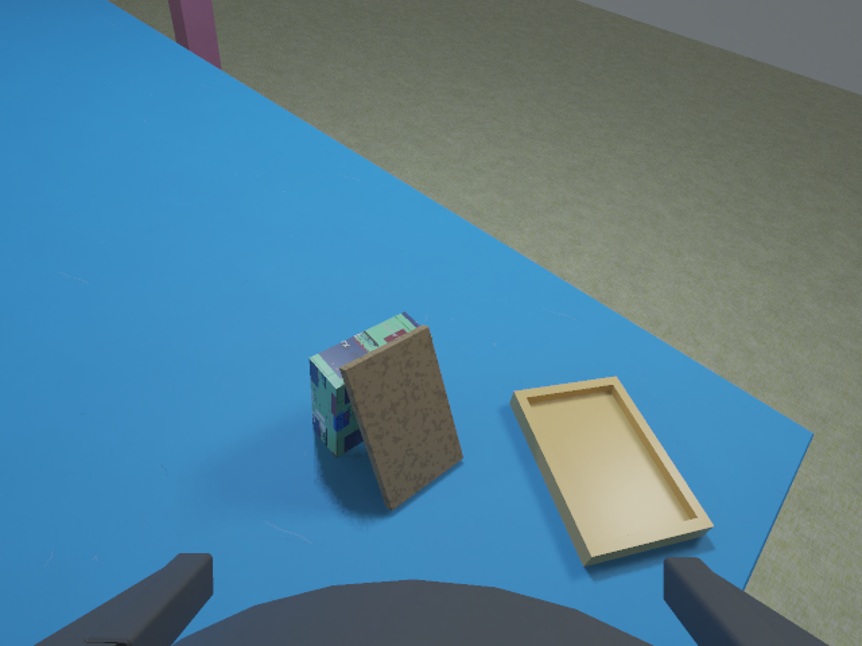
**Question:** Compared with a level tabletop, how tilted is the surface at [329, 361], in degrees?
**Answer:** around 0°

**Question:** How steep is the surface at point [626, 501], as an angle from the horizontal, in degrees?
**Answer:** around 0°

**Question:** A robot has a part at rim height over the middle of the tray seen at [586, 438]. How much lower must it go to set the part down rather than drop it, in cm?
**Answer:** around 0.9 centimeters

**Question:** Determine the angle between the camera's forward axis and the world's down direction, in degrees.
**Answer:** around 46°

